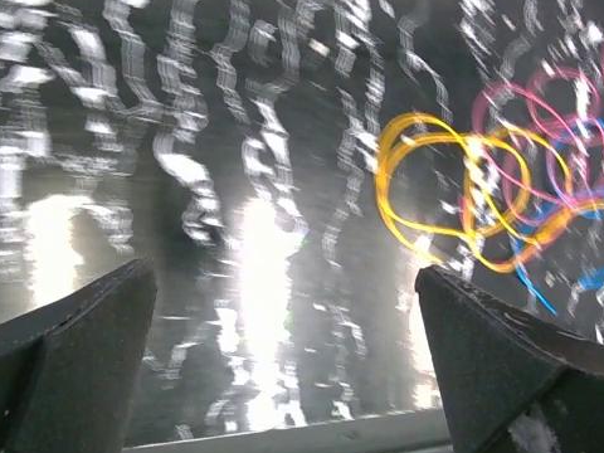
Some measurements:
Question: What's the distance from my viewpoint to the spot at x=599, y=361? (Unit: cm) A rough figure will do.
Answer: 8 centimeters.

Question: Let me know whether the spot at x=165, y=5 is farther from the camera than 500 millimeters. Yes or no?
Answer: No.

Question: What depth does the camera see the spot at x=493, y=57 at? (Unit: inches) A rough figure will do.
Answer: 14 inches.

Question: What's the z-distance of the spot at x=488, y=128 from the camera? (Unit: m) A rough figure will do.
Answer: 0.37 meters.

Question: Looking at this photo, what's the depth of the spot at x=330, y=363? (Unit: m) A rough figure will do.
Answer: 0.34 meters.

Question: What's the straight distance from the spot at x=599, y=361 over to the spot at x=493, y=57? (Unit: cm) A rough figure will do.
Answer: 34 centimeters.

